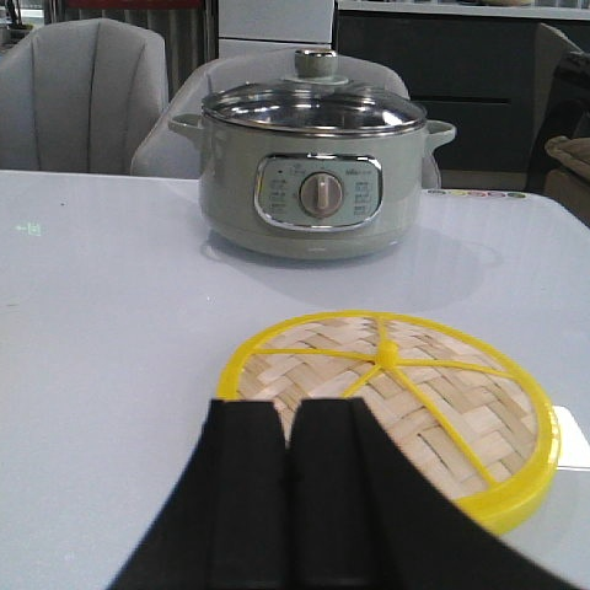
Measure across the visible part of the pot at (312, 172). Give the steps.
Real size ≈ 25.2 cm
Opposite edges: (203, 99), (409, 226)
Apparent size = √((409 - 203)² + (226 - 99)²) = 242 px
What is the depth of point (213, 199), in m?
0.620
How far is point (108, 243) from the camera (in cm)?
65.3
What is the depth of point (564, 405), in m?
0.427
